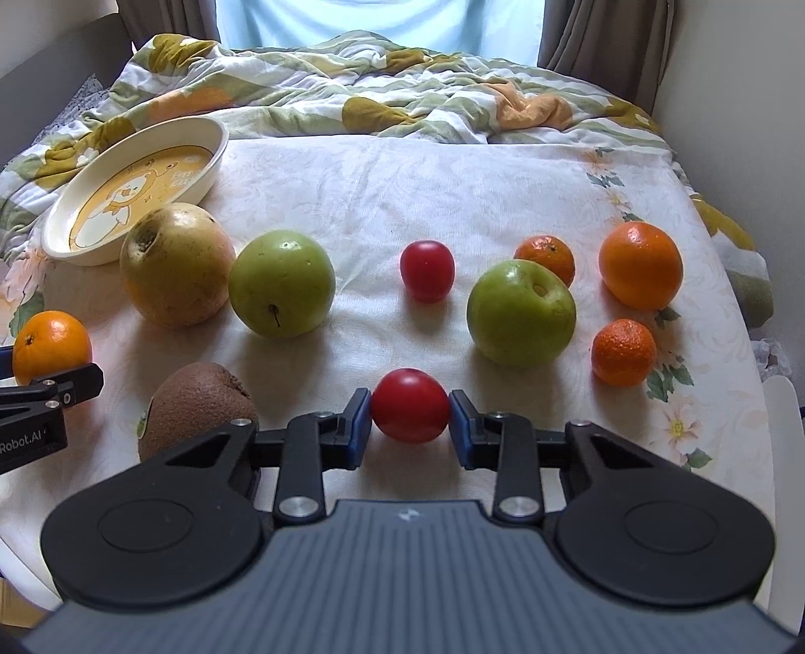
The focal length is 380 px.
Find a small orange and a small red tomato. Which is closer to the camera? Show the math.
Small orange: at (624, 348), depth ≈ 15.7 cm
Small red tomato: at (409, 403), depth ≈ 12.5 cm
Comparison: 12.5 < 15.7
Closer: small red tomato
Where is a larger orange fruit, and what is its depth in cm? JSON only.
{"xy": [638, 257], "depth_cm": 18.2}
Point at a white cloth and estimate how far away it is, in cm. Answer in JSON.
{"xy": [367, 196], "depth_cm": 25.5}
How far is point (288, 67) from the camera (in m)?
0.755
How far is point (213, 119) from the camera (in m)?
0.276
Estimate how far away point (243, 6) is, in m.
1.043
